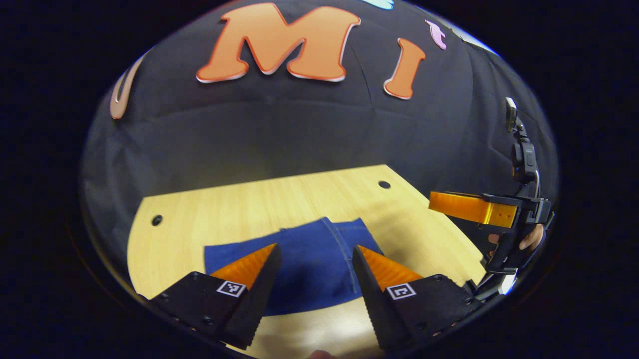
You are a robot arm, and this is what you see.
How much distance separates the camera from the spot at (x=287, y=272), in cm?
Depth: 26.0 centimetres.
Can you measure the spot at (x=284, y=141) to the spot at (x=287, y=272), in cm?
They're about 37.5 centimetres apart.
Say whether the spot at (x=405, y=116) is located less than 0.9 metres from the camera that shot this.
yes
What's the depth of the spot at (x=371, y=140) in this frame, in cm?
Maybe 54.2 centimetres.
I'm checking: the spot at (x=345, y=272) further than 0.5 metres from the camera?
no
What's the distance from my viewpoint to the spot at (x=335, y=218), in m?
0.415 metres, roughly.
